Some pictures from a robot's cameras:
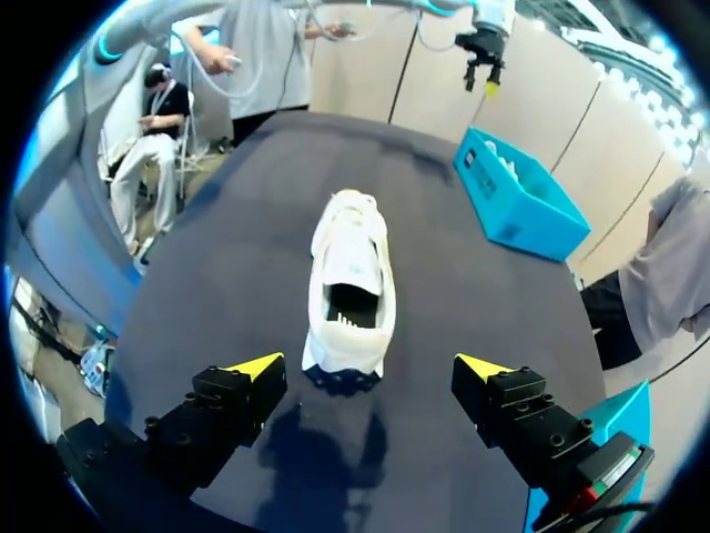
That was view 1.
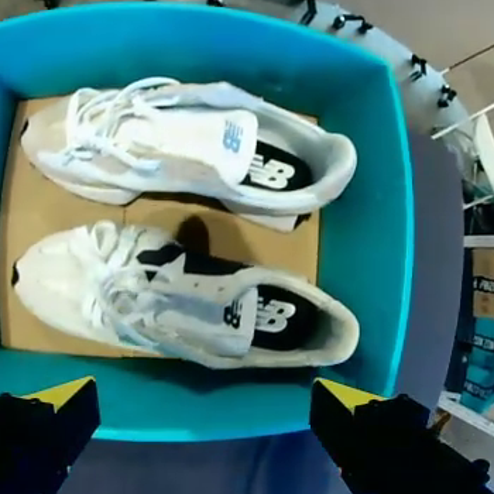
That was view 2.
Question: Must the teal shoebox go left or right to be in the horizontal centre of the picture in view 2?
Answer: right

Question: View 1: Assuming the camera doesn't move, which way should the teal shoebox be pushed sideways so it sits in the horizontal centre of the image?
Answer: left

